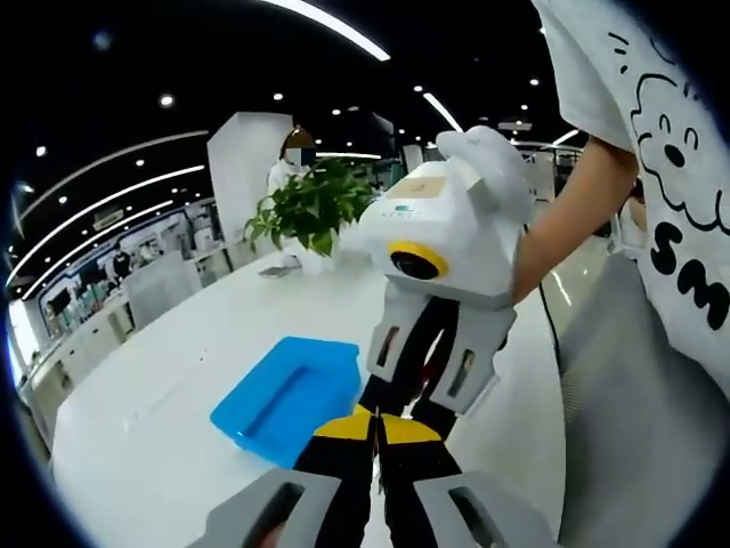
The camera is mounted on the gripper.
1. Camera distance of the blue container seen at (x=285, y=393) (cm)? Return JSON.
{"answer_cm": 28.9}
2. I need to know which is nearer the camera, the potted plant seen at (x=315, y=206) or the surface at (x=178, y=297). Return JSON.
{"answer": "potted plant seen at (x=315, y=206)"}
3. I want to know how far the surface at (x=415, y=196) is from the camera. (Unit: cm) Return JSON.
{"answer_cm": 9.1}
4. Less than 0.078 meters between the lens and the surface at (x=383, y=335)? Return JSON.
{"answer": false}
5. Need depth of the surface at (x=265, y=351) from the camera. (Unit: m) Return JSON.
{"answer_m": 0.390}
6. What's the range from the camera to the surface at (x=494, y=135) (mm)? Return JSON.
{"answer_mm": 77}
